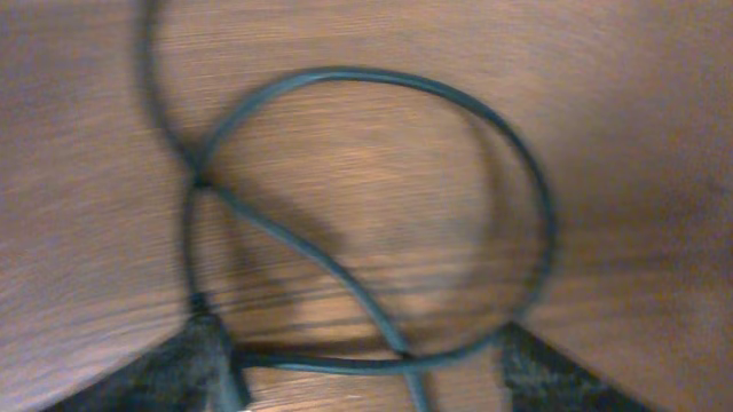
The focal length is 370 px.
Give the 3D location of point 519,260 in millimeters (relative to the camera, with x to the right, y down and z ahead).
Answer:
(66, 23, 161)

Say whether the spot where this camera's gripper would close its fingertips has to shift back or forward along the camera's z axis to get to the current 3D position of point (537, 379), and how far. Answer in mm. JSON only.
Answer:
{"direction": "back", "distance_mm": 17}

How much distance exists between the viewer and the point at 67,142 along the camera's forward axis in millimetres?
158

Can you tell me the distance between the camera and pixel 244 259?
155 millimetres

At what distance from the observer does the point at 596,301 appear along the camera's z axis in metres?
0.160

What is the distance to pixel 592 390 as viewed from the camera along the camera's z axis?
0.063m

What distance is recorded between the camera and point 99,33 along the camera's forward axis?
0.546 ft

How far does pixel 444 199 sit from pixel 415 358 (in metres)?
0.068

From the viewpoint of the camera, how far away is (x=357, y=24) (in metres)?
0.174

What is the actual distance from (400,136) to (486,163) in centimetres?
4.0

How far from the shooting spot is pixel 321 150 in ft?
0.539

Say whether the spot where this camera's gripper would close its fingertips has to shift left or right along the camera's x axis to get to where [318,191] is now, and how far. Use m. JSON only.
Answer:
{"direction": "left", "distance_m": 0.020}

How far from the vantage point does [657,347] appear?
159 millimetres

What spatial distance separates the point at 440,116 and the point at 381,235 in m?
0.061

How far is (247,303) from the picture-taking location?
15.2 cm

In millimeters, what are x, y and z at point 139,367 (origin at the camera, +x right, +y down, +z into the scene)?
(-41, 29, 66)

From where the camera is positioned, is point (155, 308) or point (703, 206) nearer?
point (155, 308)

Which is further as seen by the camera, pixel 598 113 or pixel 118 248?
pixel 598 113

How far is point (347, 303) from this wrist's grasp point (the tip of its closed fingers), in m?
0.060

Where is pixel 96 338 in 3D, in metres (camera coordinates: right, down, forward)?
(-0.108, 0.053, 0.147)

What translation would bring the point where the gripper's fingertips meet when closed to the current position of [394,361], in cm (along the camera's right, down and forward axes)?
(1.2, 2.9, 5.5)

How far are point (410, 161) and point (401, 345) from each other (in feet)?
0.255

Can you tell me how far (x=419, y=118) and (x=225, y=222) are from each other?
0.318 ft

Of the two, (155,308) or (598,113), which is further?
(598,113)

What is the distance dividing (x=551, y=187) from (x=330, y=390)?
0.130 meters
